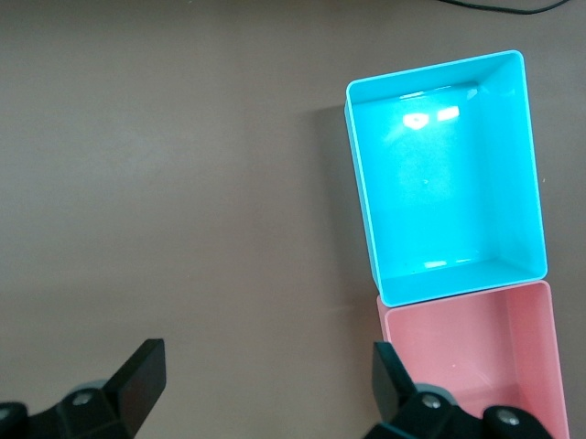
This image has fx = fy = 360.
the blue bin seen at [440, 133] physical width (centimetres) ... 24
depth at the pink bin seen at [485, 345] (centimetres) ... 61
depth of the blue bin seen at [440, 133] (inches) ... 23
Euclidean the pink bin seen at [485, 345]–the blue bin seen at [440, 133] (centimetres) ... 38
